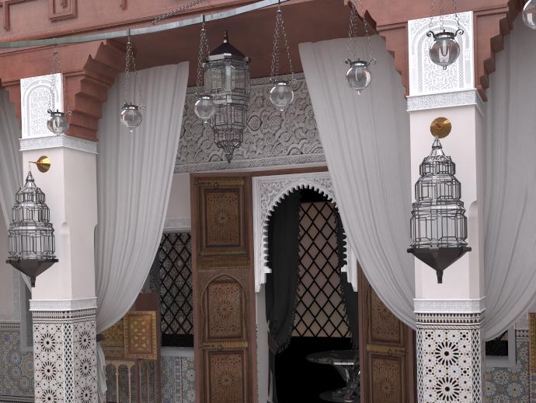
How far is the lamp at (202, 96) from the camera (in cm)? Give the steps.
Edges: (203, 16), (203, 122)
True size ≈ 36.9 cm
Size in pixels = 122 - 16 = 106 px
Focal length ≈ 690 px
Depth = focal length · true size / size in pixels = 690 · 36.9 / 106 = 240.2 cm
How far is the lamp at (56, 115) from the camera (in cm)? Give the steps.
Edges: (56, 43), (56, 135)
True size ≈ 34.8 cm
Size in pixels = 135 - 43 = 92 px
Depth = focal length · true size / size in pixels = 690 · 34.8 / 92 = 261.0 cm
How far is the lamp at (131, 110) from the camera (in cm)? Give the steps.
Edges: (129, 31), (121, 123)
True size ≈ 33.9 cm
Size in pixels = √((129 - 121)² + (123 - 31)²) = 92 px
Depth = focal length · true size / size in pixels = 690 · 33.9 / 92 = 254.2 cm
